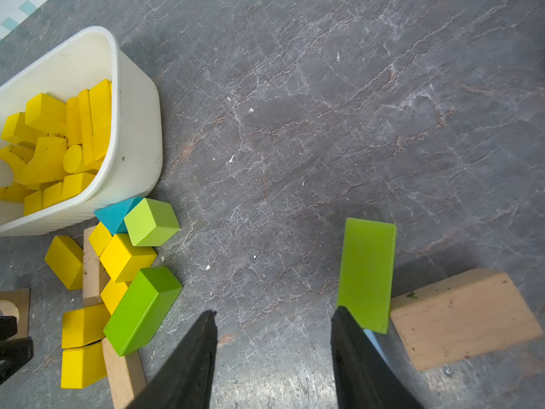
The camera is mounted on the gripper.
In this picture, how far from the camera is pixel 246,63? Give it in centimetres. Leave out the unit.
22.8
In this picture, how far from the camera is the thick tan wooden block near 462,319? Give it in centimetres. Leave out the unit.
12.0
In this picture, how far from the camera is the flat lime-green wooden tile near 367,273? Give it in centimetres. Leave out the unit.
13.9
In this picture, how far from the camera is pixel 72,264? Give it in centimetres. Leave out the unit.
25.0
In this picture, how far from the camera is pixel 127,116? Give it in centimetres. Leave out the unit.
19.6
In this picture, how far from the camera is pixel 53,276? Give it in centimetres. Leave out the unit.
27.9
